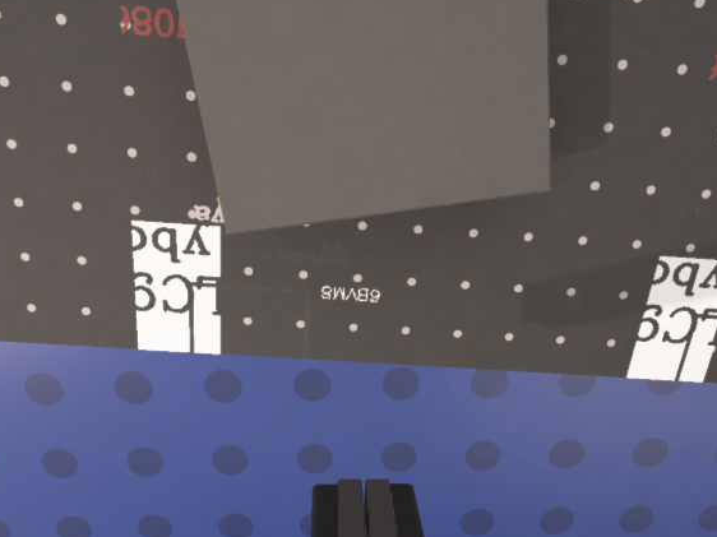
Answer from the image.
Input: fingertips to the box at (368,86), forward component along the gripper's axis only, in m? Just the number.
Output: 0.052
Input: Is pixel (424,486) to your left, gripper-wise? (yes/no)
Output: no
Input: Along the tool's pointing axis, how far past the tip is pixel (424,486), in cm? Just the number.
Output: 9.6
